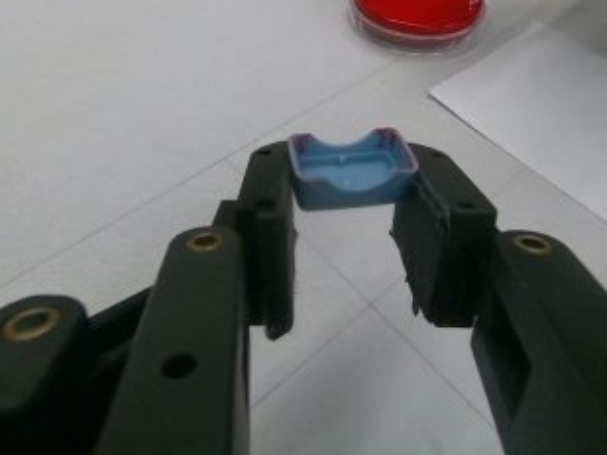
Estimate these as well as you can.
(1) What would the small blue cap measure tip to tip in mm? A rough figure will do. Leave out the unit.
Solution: 30
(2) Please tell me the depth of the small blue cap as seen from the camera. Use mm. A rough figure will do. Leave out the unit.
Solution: 111
